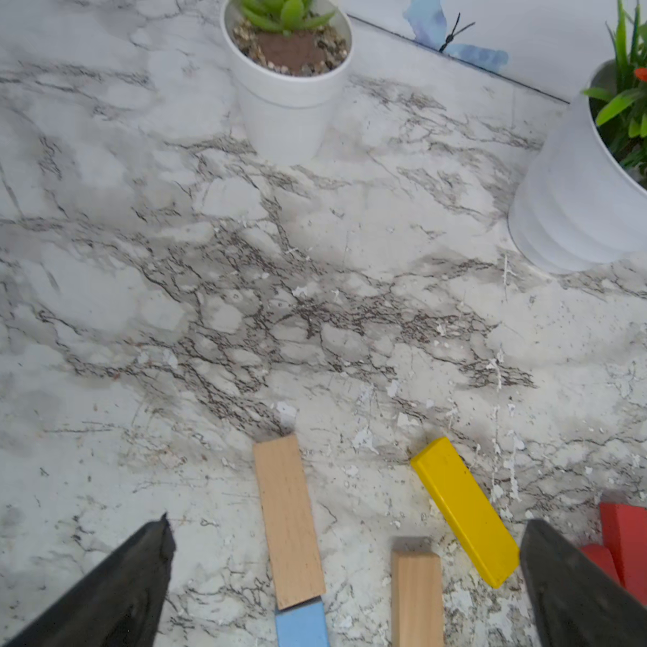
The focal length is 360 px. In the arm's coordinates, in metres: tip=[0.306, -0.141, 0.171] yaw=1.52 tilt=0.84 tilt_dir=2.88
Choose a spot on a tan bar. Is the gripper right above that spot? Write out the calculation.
Tan bar: at (289, 518)
Going straight down, the gripper lands at: (286, 497)
Offset right in the picture ≈ 0.003 m
Offset up in the picture ≈ -0.011 m
Picture right, in the arm's axes = (cos(yaw), sin(yaw)) = (cos(1.52), sin(1.52)) = (0.051, 0.999)
Picture up, in the arm's axes = (-sin(yaw), cos(yaw)) = (-0.999, 0.051)
Move = offset right × picture right + offset up × picture up = 0.003 × (0.051, 0.999) + (-0.011) × (-0.999, 0.051) = (0.011, 0.002) m
Goal = tip + move = (0.306, -0.141) + (0.011, 0.002) = (0.317, -0.139) m
Distance to move = √(0.011² + 0.002²) = 0.011 m
Lined up (within 0.02 m)? 0.011 < 0.02, so yes
